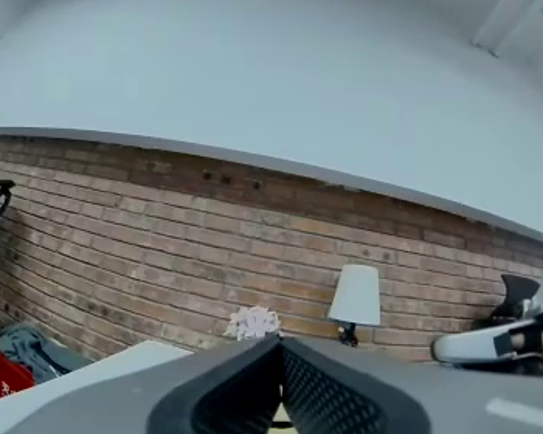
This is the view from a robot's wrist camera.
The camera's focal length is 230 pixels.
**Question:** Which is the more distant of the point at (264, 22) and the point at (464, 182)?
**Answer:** the point at (264, 22)

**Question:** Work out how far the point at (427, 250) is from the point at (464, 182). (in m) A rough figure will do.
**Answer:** 0.32 meters

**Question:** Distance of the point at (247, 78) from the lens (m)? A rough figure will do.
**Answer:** 0.87 meters

